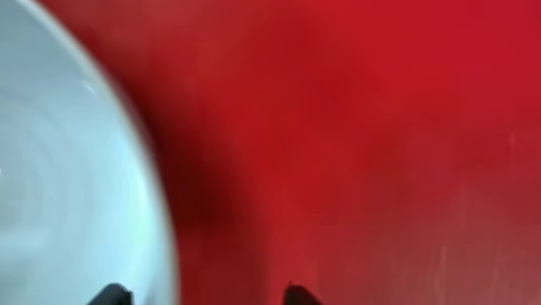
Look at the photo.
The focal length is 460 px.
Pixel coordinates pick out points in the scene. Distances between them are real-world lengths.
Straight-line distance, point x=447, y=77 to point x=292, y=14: 4.1 centimeters.
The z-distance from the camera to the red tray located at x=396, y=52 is 11.6 centimeters.
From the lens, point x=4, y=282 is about 12.2 centimeters away.
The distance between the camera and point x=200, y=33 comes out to 11.4 centimeters.
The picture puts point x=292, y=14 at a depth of 11.4 centimeters.
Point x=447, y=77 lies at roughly 11.8 centimeters from the camera.
